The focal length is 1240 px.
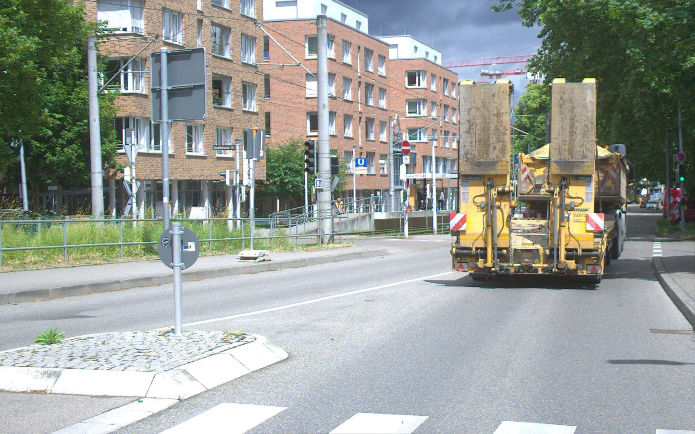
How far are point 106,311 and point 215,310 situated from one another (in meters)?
1.48

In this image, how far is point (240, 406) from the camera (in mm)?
9101

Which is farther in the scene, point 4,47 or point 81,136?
point 81,136

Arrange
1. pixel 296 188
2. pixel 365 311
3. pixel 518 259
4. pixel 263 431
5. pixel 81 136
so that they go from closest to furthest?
pixel 263 431
pixel 365 311
pixel 518 259
pixel 81 136
pixel 296 188

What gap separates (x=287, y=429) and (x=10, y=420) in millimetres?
1895

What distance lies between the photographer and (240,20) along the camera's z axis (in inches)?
2746

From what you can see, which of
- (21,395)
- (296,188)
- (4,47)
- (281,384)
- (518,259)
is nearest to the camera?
(21,395)

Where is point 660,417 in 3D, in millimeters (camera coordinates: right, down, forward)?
(2254, 1459, 8871)

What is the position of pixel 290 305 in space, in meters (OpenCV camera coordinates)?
(-0.78, 1.32, 17.77)

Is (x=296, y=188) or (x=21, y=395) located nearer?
(x=21, y=395)

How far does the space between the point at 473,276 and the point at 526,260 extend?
376 centimetres

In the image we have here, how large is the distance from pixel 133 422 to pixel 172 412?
1.38 ft

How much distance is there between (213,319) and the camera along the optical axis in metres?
15.6

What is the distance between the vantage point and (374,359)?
11811mm

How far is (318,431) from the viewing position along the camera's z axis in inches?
323

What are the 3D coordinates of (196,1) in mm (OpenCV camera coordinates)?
(-7640, -10791, 63867)

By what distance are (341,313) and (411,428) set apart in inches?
328

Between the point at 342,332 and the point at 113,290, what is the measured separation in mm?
6459

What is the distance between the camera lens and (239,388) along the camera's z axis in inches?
387

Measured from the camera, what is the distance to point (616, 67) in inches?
1909

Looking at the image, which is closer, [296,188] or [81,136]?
[81,136]

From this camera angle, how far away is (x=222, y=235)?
31.6 m

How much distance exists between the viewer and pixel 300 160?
77.9 meters
